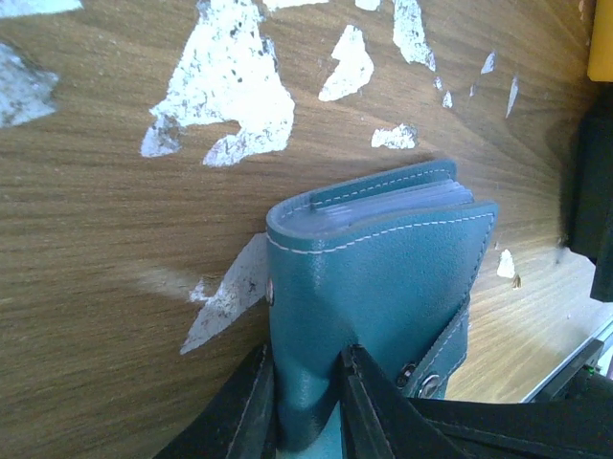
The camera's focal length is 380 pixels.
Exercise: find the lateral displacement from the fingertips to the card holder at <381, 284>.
17mm right.
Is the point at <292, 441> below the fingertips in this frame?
Yes.
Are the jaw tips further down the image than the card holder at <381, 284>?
Yes.
